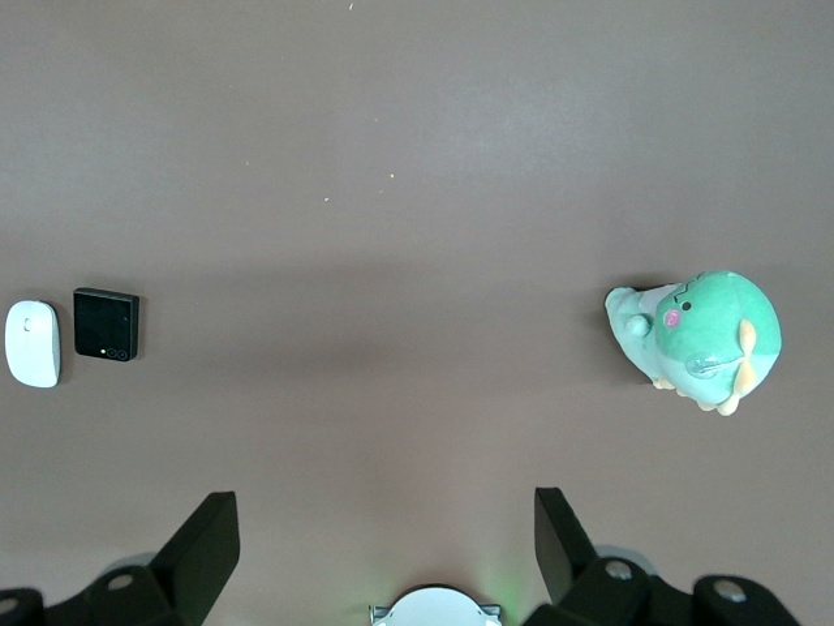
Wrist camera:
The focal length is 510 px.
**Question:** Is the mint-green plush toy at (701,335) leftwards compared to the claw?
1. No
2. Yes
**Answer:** 1

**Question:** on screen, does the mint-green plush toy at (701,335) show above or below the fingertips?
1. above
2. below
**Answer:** 1

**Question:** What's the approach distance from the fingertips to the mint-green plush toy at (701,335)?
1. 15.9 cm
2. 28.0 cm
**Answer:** 2

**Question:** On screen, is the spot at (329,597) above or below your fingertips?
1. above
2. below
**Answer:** 2

